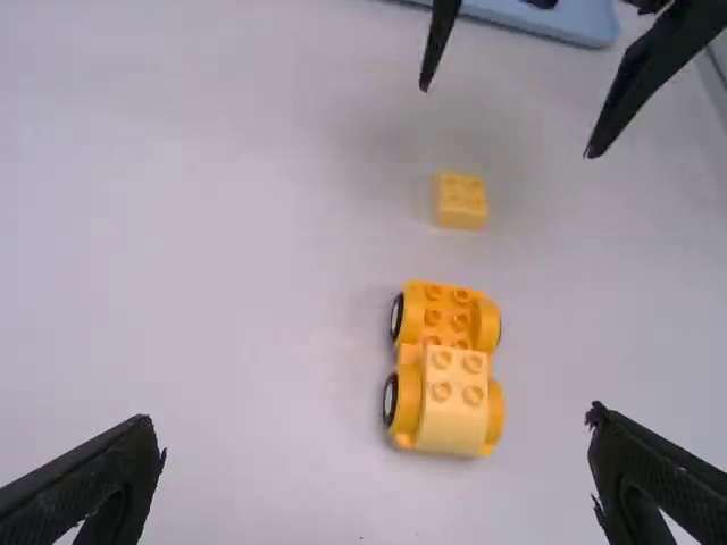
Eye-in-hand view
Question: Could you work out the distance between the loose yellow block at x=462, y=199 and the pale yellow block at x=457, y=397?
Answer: 148 millimetres

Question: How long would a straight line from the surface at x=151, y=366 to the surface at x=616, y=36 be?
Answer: 537 millimetres

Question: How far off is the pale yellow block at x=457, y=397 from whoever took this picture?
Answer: 216 millimetres

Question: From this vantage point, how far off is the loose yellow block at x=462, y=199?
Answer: 309 millimetres

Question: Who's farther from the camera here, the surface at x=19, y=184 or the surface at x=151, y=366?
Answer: the surface at x=19, y=184

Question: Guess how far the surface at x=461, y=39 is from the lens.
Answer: 440 millimetres

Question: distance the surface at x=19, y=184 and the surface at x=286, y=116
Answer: 183 millimetres

